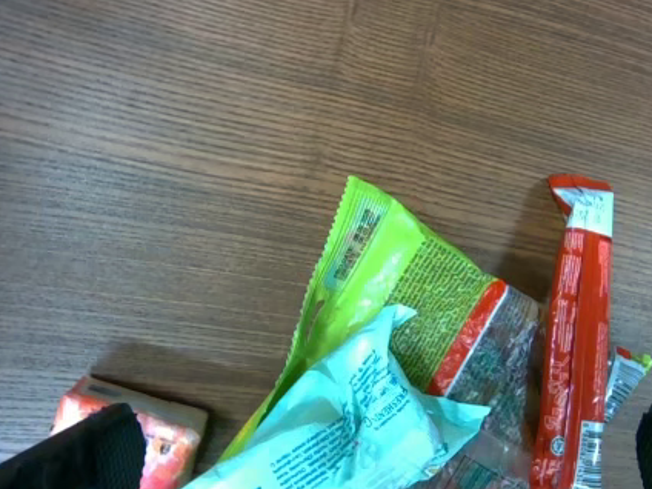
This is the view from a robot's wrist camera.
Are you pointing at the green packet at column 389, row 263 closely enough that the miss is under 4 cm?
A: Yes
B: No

A

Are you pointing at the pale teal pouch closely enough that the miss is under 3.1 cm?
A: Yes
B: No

B

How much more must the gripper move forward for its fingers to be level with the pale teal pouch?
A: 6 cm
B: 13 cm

A

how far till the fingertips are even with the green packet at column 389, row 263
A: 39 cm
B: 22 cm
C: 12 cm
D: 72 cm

C

